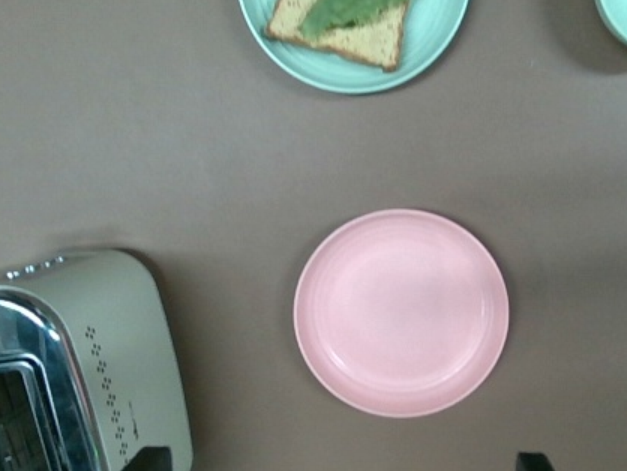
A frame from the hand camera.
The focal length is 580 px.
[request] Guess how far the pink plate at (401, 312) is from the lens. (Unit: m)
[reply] roughly 0.546 m
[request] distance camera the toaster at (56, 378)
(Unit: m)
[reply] roughly 0.409 m
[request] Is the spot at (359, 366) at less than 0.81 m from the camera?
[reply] yes
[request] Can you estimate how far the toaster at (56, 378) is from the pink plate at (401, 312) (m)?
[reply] roughly 0.291 m
